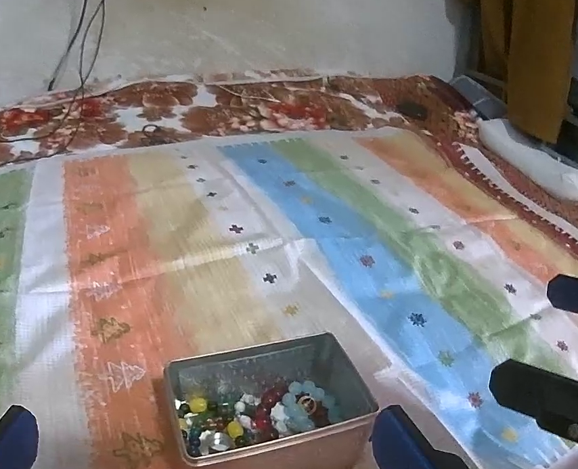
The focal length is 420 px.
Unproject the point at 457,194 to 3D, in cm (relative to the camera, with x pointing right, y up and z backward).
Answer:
(35.0, 9.0, -80.9)

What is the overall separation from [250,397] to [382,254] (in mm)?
300

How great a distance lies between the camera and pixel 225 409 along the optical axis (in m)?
0.318

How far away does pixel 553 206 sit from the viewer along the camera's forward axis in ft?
2.829

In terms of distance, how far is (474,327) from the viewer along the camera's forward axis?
461 mm

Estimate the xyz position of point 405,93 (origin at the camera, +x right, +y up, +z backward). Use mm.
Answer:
(377, 442, -1222)

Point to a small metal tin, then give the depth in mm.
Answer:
(269, 462), 241 mm

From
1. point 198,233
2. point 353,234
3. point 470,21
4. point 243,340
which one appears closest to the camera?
point 243,340

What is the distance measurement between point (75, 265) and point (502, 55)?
1.325m

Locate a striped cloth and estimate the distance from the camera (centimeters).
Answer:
(130, 256), 49.4 centimeters

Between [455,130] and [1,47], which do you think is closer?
[1,47]

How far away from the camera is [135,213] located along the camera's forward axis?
583mm

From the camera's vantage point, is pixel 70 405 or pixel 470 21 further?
pixel 470 21

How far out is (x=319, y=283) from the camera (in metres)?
0.487

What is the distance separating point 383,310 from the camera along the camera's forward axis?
18.41 inches

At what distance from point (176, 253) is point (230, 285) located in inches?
3.51

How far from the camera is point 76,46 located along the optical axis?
0.912 meters

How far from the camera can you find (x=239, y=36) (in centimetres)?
108.8

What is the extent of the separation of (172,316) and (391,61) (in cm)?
121.8

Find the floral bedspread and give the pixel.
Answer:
(265, 103)
